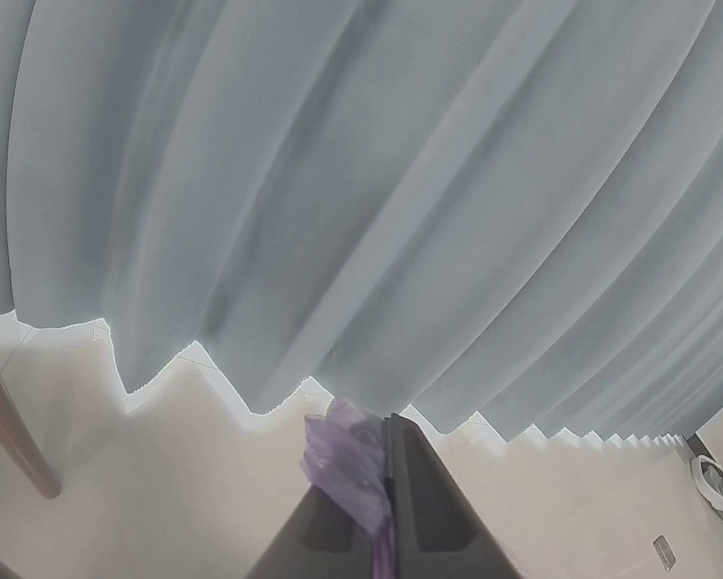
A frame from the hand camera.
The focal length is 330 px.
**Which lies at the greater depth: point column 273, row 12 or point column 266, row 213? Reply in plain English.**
From the camera's viewpoint, the farther of point column 273, row 12 and point column 266, row 213 is point column 266, row 213.

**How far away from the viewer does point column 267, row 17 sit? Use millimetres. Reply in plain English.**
The distance from the camera to point column 267, row 17 is 191 millimetres.

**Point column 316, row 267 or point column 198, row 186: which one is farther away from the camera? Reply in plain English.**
Between point column 316, row 267 and point column 198, row 186, the more distant from the lens is point column 316, row 267.

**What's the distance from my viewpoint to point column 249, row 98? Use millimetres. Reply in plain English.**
In camera coordinates, point column 249, row 98 has a depth of 245 millimetres.

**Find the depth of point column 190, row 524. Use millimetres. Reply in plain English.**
From where the picture was taken, point column 190, row 524 is about 332 millimetres away.

